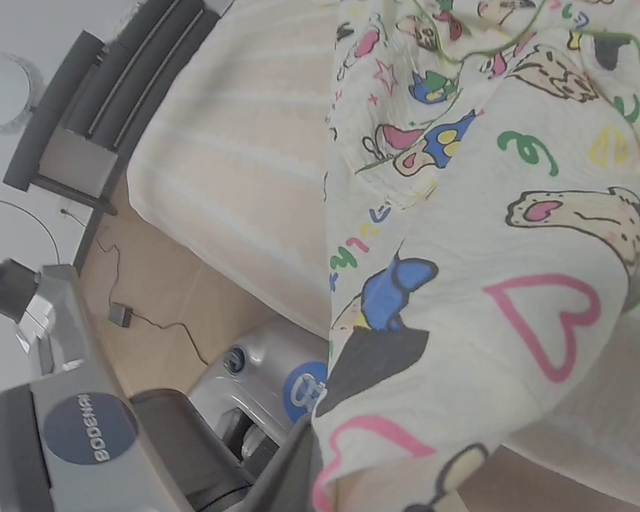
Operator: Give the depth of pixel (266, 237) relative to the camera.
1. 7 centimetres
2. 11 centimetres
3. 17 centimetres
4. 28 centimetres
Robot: 4
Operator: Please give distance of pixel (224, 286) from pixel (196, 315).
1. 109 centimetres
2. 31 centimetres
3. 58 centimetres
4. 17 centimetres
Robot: 4
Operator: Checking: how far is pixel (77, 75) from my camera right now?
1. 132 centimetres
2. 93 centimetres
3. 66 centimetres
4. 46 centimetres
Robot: 1
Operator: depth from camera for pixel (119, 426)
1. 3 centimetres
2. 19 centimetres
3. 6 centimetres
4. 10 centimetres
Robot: 2
